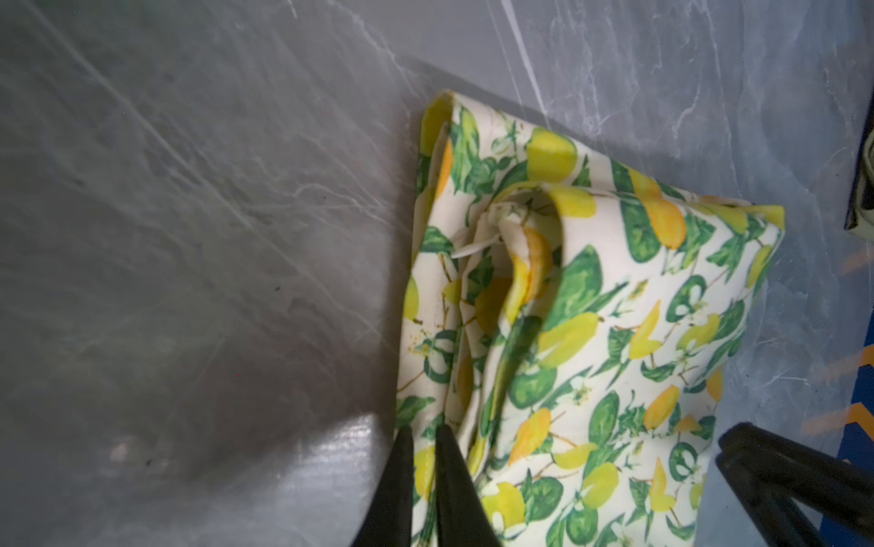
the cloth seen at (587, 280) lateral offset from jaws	4.3cm to the right
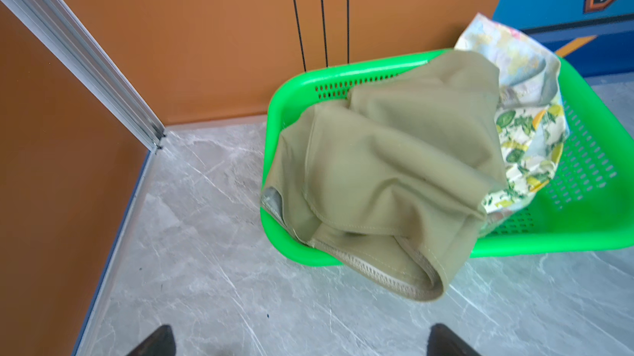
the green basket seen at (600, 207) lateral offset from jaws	30.6cm to the right
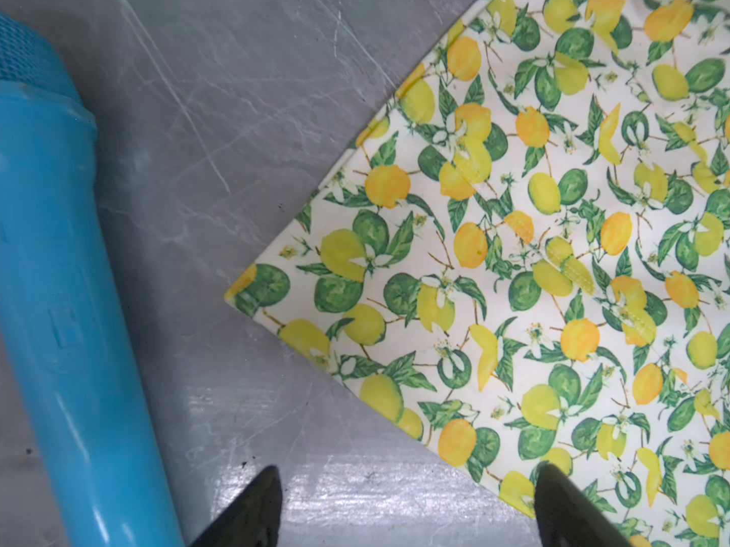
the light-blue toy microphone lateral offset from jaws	13.3cm to the left
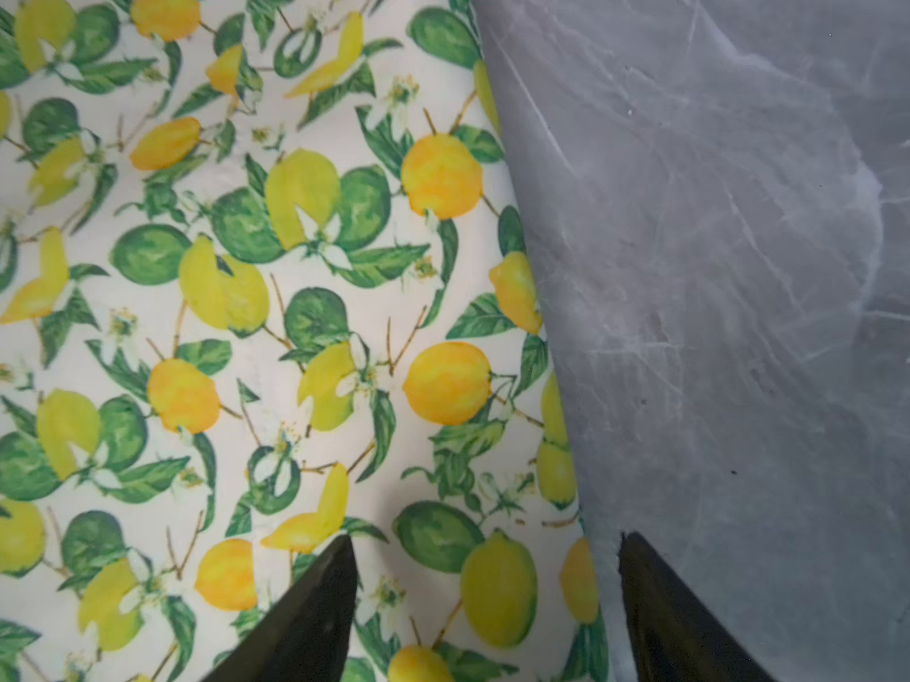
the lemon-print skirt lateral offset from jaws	7.5cm to the left
